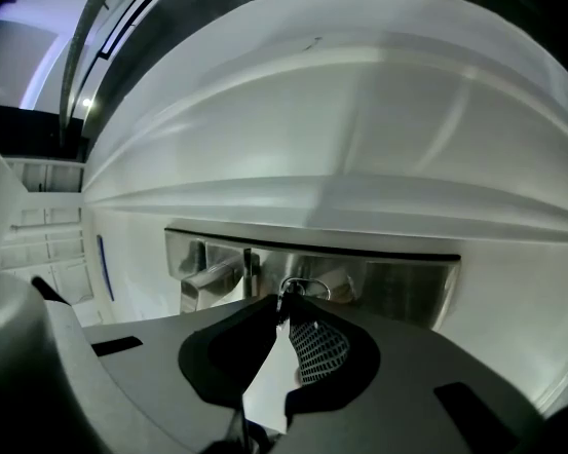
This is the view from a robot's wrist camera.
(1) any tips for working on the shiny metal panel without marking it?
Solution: Approach slowly and use light force so the fingertips don't scrape the polished surface.
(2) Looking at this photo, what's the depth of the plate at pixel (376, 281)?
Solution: 4.1 inches.
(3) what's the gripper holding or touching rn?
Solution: Its fingertips are at a small metal loop in front of the shiny panel and seem to be touching it.
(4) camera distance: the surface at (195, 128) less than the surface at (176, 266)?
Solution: Yes.
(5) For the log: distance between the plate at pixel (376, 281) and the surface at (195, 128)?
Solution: 7.2 inches.
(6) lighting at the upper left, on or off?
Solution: On
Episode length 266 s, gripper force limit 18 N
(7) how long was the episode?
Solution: 266 s
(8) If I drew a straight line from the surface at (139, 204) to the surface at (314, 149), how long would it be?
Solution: 9.2 inches.
